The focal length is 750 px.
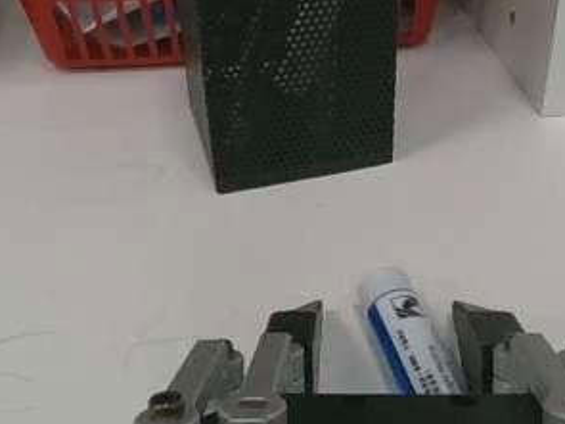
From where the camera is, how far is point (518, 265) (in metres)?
0.25

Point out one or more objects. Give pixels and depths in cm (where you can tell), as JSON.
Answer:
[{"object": "blue-and-white pen", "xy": [401, 342], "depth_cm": 19.9}, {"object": "black mesh pen cup", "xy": [288, 27]}]

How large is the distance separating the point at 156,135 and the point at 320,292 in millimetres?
120

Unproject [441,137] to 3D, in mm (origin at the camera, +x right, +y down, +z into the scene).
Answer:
(67, -32, 311)

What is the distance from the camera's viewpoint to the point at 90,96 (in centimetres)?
35.4

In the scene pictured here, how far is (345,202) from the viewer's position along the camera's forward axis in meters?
0.28

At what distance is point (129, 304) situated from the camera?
0.24 m

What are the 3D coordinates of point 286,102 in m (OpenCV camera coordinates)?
(0.002, -0.040, 0.271)

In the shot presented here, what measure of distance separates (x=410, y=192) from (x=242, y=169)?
0.06 m

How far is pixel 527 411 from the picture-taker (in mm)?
132

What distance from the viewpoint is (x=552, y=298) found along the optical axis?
0.23m

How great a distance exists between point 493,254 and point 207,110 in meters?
0.11

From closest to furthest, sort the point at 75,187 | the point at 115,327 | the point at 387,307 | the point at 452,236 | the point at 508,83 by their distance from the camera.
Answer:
the point at 387,307
the point at 115,327
the point at 452,236
the point at 75,187
the point at 508,83

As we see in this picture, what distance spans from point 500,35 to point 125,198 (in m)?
0.20

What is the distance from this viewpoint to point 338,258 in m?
0.26

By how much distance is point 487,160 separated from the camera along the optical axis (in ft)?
0.97

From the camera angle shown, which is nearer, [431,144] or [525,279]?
[525,279]

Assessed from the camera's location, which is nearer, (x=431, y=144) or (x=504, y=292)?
(x=504, y=292)
